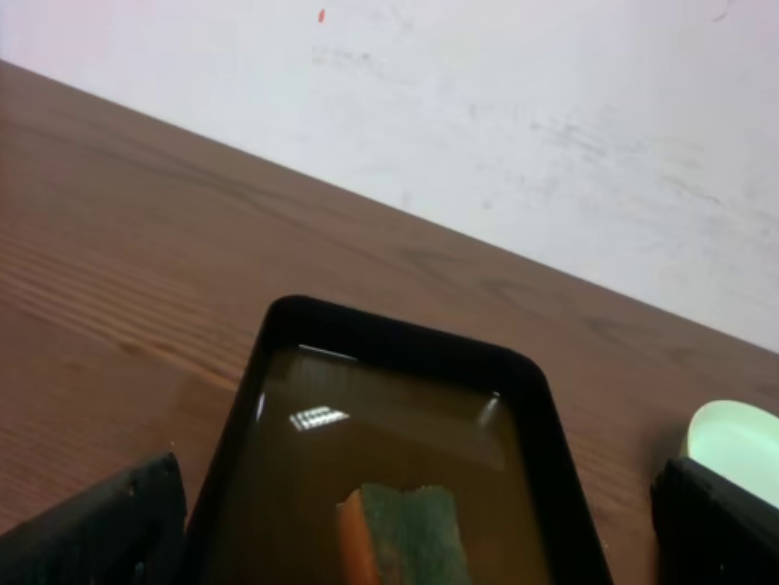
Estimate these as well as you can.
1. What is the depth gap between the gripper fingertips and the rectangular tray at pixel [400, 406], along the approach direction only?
20.8cm from the fingertips.
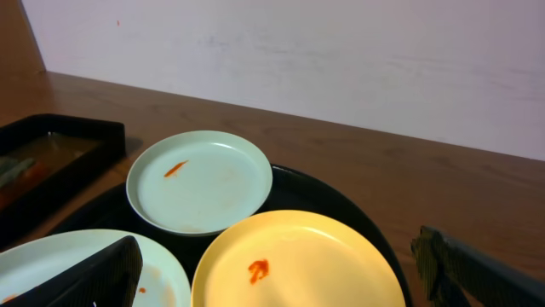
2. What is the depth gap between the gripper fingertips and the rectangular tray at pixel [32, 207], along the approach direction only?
18.8cm from the fingertips.
